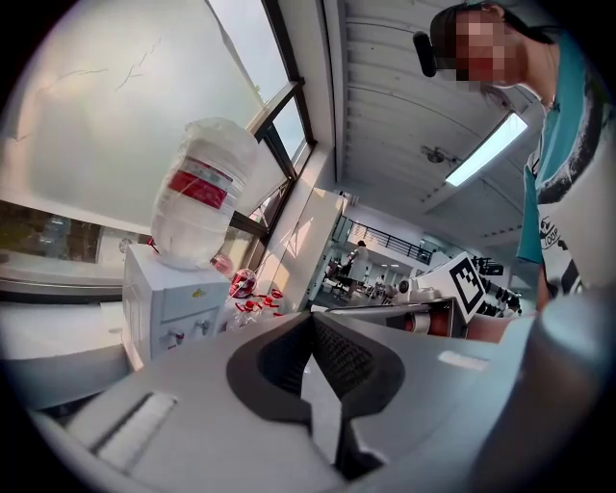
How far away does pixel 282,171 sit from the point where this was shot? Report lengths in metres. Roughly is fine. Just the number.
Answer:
1.6
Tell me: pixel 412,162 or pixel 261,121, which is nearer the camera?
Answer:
pixel 261,121
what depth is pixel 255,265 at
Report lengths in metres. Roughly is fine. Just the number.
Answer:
1.7
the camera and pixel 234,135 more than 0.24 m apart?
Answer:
Yep.
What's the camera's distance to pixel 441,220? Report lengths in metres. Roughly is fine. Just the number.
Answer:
2.5
